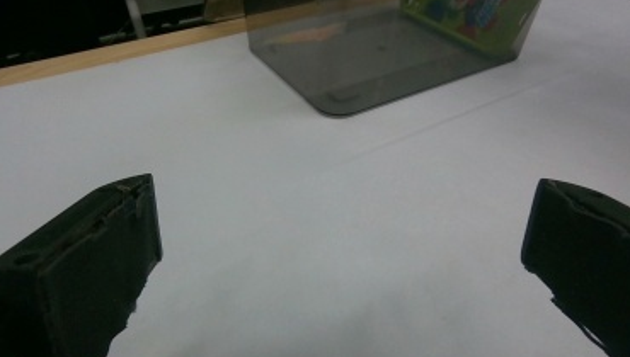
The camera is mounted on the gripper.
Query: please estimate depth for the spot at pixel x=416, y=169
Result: 242 mm
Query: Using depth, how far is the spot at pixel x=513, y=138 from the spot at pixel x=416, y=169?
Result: 83 mm
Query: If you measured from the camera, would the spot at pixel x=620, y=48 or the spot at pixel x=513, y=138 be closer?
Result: the spot at pixel x=513, y=138
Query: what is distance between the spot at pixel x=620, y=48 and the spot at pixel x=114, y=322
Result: 487 mm
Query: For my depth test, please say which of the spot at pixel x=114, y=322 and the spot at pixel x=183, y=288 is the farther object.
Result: the spot at pixel x=183, y=288
